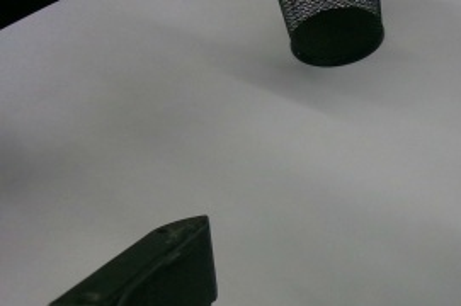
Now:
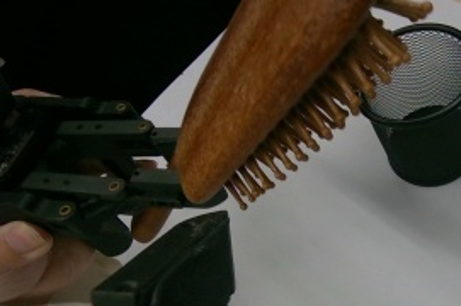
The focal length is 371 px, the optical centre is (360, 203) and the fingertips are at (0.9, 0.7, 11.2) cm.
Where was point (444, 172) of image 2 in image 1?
[347, 52]
